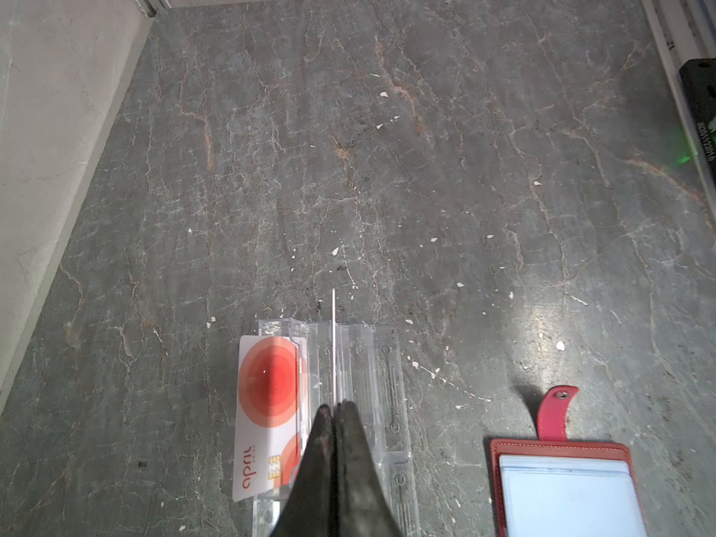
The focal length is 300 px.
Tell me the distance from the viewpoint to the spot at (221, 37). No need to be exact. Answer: 43 centimeters
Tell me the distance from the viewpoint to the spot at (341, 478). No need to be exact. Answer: 7 centimeters
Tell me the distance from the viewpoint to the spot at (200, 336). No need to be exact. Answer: 31 centimeters
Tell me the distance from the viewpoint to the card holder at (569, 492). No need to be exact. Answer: 25 centimeters
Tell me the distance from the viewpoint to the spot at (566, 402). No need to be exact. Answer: 27 centimeters
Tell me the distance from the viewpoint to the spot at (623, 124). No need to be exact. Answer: 35 centimeters
